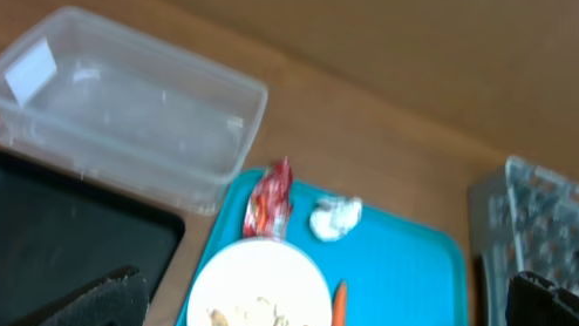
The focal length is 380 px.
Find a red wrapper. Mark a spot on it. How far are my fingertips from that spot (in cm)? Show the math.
Where the fingertips would meet: at (324, 287), depth ~ 9.5 cm
Red wrapper: at (268, 209), depth ~ 56.3 cm
Forward = object depth - fingertip depth = 56.3 - 9.5 = 46.8 cm
Right of the fingertips ~ -8.7 cm
Down from the fingertips ~ 5.0 cm
Total distance = sqrt(forward**2 + right**2 + down**2) = sqrt(46.8**2 + (-8.7)**2 + 5.0**2) = 47.9 cm
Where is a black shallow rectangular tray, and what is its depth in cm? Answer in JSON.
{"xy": [47, 231], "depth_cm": 46.3}
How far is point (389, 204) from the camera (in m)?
0.681
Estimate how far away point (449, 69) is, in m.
0.752
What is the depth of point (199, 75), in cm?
58.5
